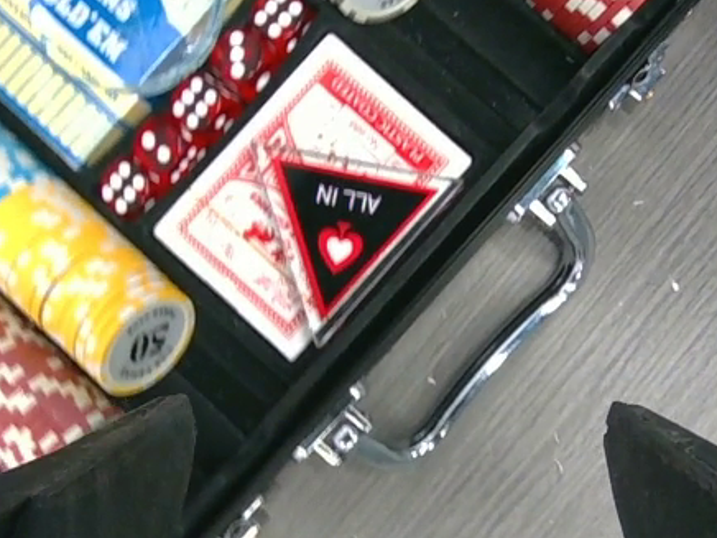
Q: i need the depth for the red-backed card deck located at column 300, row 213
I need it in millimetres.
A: Somewhere near 231 millimetres.
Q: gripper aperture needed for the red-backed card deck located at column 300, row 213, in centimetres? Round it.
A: Around 9 centimetres, I'd say.
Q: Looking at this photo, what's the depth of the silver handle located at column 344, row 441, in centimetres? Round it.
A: Estimated at 23 centimetres.
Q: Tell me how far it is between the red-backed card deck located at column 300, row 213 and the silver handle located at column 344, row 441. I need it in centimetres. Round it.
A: That's roughly 8 centimetres.
